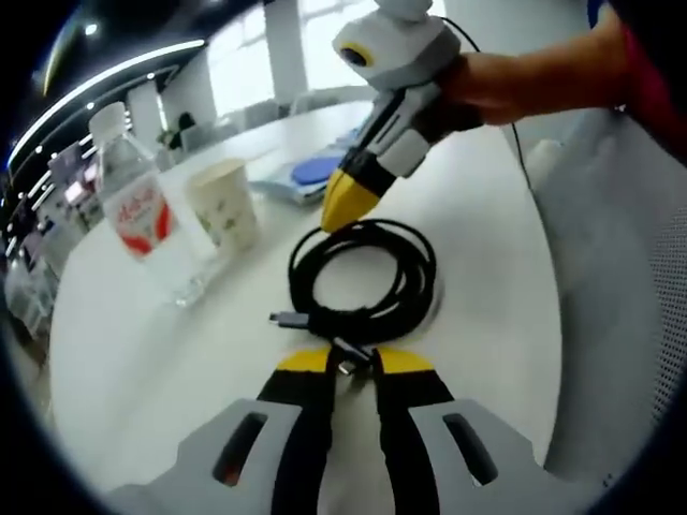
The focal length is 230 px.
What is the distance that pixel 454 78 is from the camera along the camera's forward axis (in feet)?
0.344

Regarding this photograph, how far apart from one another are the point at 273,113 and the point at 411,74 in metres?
2.789

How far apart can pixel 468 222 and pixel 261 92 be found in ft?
12.316

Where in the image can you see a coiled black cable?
[365, 281]

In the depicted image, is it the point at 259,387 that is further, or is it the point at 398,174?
the point at 398,174

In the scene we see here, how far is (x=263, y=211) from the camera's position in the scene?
0.863 feet

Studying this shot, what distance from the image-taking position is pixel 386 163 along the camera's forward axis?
0.134 m

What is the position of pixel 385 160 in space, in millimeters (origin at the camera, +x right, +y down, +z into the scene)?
(20, -57, 133)

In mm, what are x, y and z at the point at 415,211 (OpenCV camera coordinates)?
(67, -43, 233)

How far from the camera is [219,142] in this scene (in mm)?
2199

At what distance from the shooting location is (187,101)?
317.4 centimetres

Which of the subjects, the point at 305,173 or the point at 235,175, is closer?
the point at 235,175

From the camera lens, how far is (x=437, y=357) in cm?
11.6

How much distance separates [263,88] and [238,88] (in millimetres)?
612

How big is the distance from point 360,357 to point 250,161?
50.5cm

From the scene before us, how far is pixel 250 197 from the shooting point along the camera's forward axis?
20.2 cm

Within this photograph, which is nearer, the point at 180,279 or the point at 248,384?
the point at 248,384

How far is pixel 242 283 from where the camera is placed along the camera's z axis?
6.85 inches
